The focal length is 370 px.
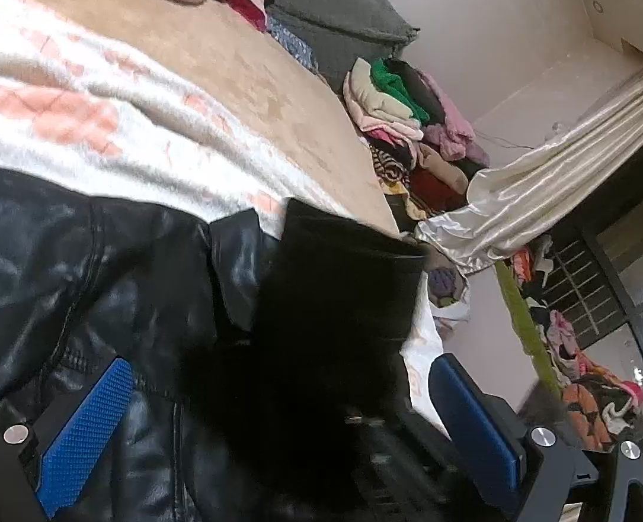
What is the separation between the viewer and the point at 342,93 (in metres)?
1.907

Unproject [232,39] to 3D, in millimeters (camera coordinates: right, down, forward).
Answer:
(-256, -682, 950)

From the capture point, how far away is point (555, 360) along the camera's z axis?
1694 mm

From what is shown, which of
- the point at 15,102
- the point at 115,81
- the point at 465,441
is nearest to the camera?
the point at 465,441

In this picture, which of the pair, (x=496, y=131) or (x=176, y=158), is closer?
(x=176, y=158)

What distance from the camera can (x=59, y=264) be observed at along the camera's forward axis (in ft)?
0.651

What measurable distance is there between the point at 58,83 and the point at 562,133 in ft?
7.933

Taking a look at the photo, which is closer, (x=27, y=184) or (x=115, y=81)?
(x=27, y=184)

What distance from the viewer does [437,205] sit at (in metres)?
1.984

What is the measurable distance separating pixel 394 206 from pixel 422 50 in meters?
1.095

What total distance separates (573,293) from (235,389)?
2.374m

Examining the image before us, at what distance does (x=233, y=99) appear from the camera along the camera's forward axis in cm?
70.1

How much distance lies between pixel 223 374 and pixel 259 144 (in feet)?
1.596

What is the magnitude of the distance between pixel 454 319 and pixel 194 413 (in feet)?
5.502

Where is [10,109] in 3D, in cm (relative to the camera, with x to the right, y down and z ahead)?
(-29.7, -15.2, 23.6)

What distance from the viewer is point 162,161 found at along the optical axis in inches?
15.77

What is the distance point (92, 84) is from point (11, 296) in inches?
11.84

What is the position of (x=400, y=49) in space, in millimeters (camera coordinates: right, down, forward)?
(489, -1218, 1835)

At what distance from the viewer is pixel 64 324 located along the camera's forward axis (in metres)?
0.186

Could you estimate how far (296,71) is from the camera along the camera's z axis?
135.0cm

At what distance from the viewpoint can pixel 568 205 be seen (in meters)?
1.794

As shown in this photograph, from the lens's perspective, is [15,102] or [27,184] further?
[15,102]

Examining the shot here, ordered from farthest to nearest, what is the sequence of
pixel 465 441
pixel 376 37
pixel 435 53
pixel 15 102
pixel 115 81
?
pixel 435 53
pixel 376 37
pixel 115 81
pixel 15 102
pixel 465 441
